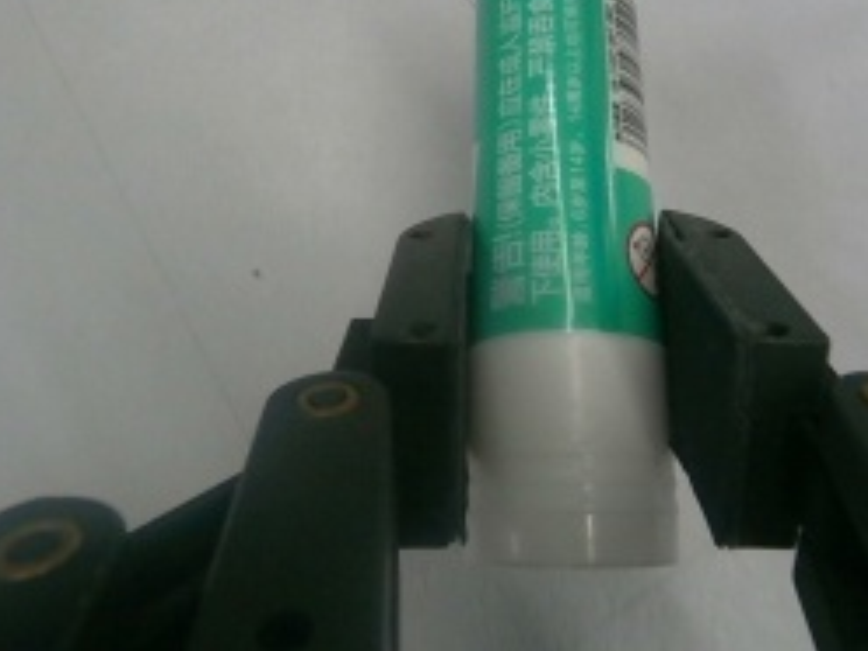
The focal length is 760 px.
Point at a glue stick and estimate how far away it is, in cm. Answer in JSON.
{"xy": [572, 463], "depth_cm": 8.0}
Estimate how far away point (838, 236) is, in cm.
15.9
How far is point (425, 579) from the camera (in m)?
0.145
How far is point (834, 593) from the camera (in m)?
0.066
